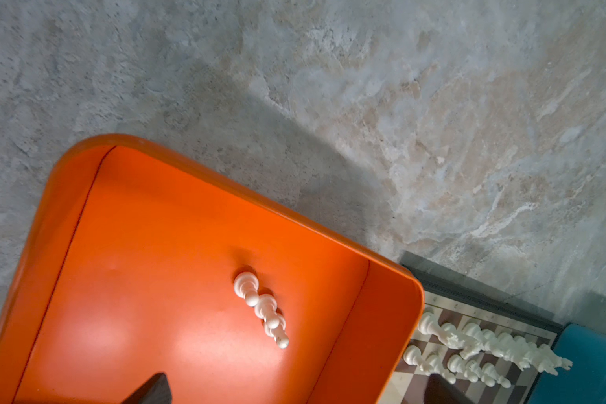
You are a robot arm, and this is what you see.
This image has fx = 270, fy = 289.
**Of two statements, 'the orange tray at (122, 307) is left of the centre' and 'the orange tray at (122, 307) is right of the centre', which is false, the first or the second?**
The second

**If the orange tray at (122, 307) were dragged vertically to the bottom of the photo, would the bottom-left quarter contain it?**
Yes

